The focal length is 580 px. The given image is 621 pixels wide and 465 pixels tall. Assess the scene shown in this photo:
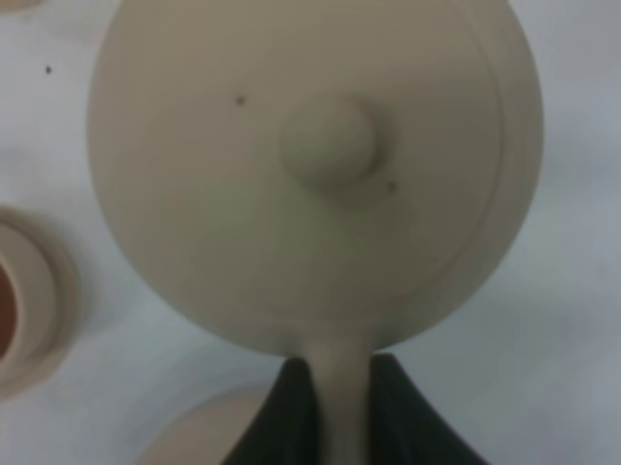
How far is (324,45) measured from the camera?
0.469ft

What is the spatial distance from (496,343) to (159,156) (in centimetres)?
18.6

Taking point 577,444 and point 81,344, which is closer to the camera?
point 81,344

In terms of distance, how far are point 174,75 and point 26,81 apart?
9.1 cm

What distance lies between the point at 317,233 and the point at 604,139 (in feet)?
0.582

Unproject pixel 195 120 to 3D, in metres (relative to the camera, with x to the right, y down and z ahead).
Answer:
(-0.028, -0.028, 0.144)

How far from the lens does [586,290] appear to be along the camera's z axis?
279mm

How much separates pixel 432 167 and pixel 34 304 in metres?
0.125

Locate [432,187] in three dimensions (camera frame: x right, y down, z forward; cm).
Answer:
(3.2, -1.2, 15.0)

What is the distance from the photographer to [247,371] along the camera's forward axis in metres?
0.224

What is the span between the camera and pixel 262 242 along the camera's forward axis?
145 mm

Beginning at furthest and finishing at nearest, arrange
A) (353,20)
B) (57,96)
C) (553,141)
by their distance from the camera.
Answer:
(553,141) > (57,96) > (353,20)

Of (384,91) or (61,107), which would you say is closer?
(384,91)

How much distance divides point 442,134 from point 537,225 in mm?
144

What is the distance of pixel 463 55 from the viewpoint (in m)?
0.147

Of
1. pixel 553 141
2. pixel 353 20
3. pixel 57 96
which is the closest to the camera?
pixel 353 20

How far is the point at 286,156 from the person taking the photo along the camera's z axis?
146 millimetres

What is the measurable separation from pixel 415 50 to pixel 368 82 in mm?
14

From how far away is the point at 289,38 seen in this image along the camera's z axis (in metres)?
0.142

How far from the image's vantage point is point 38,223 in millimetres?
206

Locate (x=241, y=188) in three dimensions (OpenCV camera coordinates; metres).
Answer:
(-0.017, -0.012, 0.144)

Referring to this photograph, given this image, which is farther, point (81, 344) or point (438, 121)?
point (81, 344)

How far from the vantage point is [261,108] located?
14.4cm
